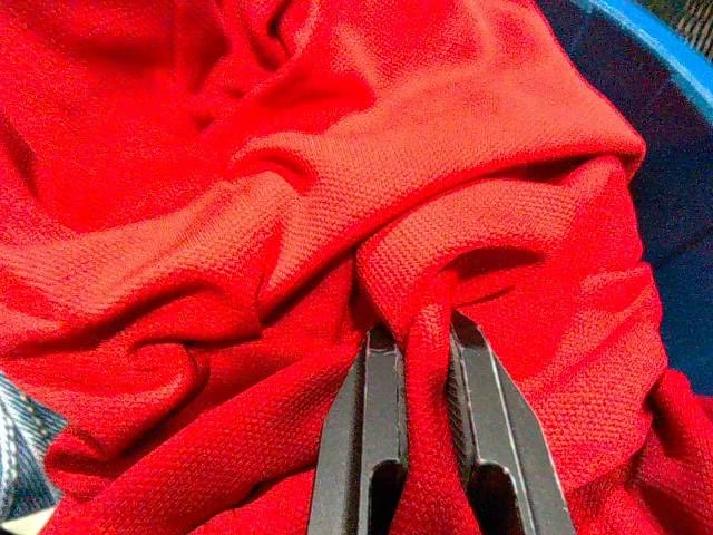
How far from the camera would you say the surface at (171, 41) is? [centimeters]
14.1
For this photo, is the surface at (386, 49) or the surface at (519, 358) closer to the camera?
surface at (519, 358)
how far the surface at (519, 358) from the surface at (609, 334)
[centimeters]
2.5
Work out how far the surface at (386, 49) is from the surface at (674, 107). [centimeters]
9.4
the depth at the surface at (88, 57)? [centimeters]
13.9
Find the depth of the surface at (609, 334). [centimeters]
10.8
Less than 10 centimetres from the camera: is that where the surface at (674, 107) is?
No
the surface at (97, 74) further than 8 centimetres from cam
Yes
